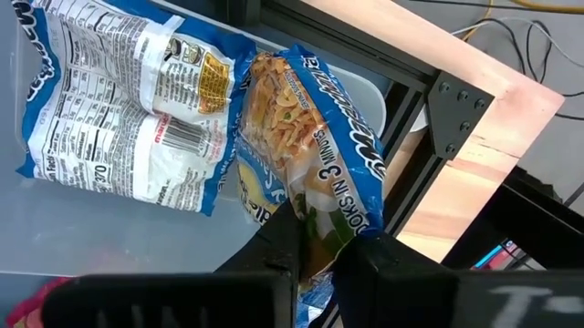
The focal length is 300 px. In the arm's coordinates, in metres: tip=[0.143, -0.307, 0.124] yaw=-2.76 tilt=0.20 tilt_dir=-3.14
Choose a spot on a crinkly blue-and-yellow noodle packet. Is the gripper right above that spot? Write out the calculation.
Crinkly blue-and-yellow noodle packet: pixel (310, 155)
Going straight down, the gripper lands at: (274, 116)
Gap right in the image ~ -0.004 m
Gap up in the image ~ 0.024 m (measured parallel to the ground, though from here the point appears below the landing spot)
Image right, in the arm's axes = (cos(yaw), sin(yaw)) = (cos(-2.76), sin(-2.76)) = (-0.928, -0.372)
Image up, in the arm's axes = (-sin(yaw), cos(yaw)) = (0.372, -0.928)
Move = gap right * image right + gap up * image up = -0.004 * (-0.928, -0.372) + 0.024 * (0.372, -0.928) = (0.013, -0.021) m
Goal = tip + move = (0.143, -0.307) + (0.013, -0.021) = (0.156, -0.328) m
Distance to move = sqrt(0.013**2 + (-0.021)**2) = 0.025 m
Lined up (within 0.02 m)? 0.025 >= 0.02, so no
